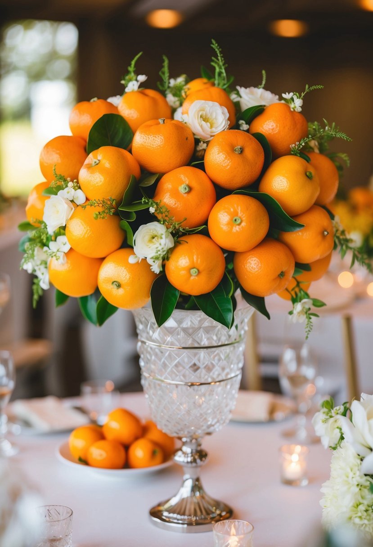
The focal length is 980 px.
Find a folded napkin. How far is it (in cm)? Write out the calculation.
Pixel: (47, 414)
Opposite edges: (9, 406), (88, 421)
Size in pixels = √((88 - 9)² + (421 - 406)²) = 80 px
Actual size ≈ 13.6 cm
Depth = focal length · actual size / size in pixels = 980 · 13.6 / 80 = 166.6 cm
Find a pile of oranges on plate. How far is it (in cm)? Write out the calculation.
Pixel: (121, 443)
Opposite edges: (69, 442), (173, 443)
Size in pixels = √((173 - 69)² + (443 - 442)²) = 104 px
Actual size ≈ 15.4 cm
Depth = focal length · actual size / size in pixels = 980 · 15.4 / 104 = 145.1 cm
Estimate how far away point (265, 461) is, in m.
1.525
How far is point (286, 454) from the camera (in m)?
1.432
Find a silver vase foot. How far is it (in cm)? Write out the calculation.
Pixel: (190, 496)
Opposite edges: (187, 531), (195, 438)
Size in pixels = √((195 - 187)² + (531 - 438)²) = 93 px
Actual size ≈ 12.8 cm
Depth = focal length · actual size / size in pixels = 980 · 12.8 / 93 = 134.9 cm
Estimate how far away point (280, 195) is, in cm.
124.1
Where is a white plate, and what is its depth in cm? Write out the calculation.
Pixel: (105, 473)
Opposite edges: (57, 457), (170, 465)
Size in pixels = √((170 - 57)² + (465 - 457)²) = 113 px
Actual size ≈ 16.5 cm
Depth = focal length · actual size / size in pixels = 980 · 16.5 / 113 = 143.1 cm
